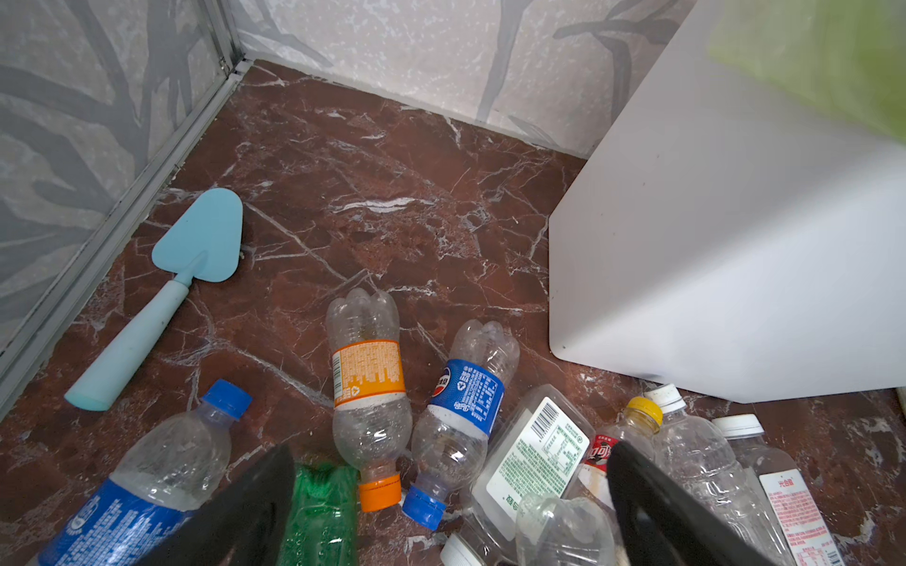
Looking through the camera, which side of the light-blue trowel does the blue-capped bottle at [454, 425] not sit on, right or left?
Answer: left
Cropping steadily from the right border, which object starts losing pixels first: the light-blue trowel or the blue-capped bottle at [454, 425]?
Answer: the blue-capped bottle
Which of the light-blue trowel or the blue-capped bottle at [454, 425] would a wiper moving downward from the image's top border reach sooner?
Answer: the light-blue trowel
